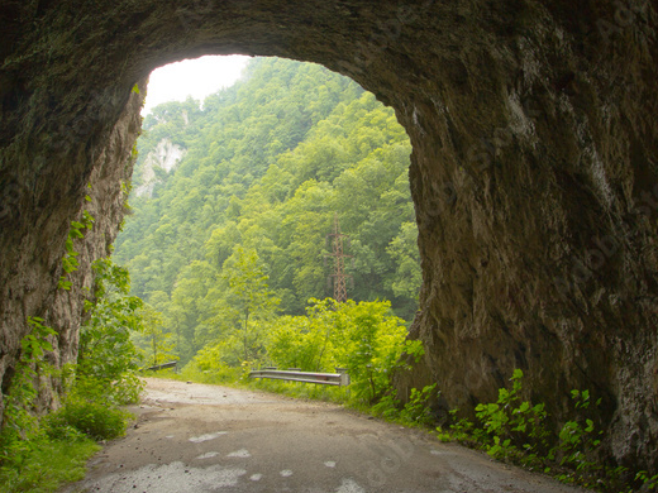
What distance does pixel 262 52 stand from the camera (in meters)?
8.80

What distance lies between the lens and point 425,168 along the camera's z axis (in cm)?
1014

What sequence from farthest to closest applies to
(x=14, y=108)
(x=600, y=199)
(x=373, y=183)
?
1. (x=373, y=183)
2. (x=600, y=199)
3. (x=14, y=108)

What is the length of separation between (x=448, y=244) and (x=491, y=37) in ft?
13.6

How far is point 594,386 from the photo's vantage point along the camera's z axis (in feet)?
22.5

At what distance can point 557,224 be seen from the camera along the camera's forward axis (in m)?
6.75

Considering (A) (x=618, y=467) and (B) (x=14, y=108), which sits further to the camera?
(A) (x=618, y=467)

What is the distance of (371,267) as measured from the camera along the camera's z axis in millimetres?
41603

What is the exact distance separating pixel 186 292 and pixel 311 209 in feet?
72.6

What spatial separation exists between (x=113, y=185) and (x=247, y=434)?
629 centimetres

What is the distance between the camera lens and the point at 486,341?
351 inches

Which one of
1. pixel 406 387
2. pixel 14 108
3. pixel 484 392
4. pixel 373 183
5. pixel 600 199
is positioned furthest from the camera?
pixel 373 183

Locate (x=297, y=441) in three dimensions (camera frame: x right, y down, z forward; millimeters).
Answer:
(-444, 2767, 8563)

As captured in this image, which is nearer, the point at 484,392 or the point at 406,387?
the point at 484,392

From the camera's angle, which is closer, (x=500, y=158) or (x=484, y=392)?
(x=500, y=158)

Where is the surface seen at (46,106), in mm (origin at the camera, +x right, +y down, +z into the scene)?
(-2784, -1384, 5681)

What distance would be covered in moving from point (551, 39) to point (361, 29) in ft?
8.43

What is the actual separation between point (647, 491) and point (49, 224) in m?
7.34

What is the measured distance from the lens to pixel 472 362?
30.8ft

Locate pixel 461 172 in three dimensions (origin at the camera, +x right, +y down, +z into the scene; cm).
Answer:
(196, -111, 867)

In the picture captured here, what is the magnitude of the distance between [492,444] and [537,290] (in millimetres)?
2277

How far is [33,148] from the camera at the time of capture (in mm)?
5871

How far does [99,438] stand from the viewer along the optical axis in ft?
31.1
